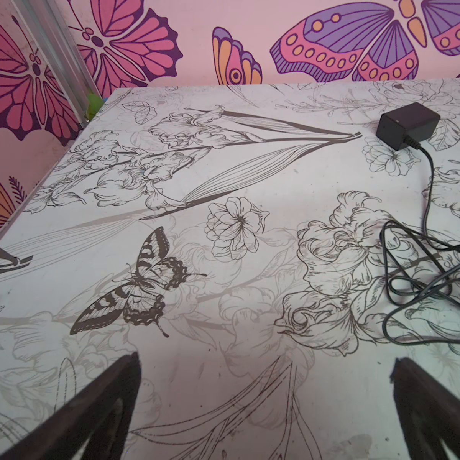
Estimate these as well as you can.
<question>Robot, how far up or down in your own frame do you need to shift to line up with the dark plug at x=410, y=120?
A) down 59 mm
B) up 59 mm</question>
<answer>B) up 59 mm</answer>
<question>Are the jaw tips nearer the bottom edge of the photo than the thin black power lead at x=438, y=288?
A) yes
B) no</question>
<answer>A) yes</answer>
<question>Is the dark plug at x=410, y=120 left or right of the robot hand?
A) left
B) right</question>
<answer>B) right</answer>
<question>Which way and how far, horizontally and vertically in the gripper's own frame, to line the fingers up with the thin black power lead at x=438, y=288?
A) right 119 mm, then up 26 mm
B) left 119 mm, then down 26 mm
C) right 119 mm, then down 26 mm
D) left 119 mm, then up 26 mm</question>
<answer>C) right 119 mm, then down 26 mm</answer>
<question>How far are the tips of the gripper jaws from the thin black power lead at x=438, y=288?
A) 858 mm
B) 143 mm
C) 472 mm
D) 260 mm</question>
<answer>B) 143 mm</answer>
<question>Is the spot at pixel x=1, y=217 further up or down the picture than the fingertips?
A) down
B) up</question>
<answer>B) up</answer>
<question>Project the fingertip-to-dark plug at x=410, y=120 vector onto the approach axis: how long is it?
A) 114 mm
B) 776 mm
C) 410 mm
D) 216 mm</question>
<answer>D) 216 mm</answer>
